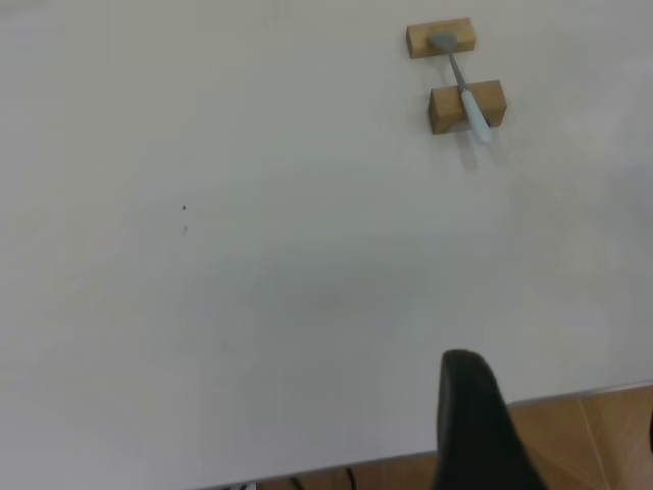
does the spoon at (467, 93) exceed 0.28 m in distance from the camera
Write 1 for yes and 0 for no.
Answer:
1
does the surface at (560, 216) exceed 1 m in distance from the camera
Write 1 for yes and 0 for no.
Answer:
0
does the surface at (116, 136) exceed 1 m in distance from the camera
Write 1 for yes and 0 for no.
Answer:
0
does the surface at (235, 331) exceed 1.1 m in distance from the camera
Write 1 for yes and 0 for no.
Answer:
0
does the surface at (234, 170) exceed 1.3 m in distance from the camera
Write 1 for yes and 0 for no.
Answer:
0
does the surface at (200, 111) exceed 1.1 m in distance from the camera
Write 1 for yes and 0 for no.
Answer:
0
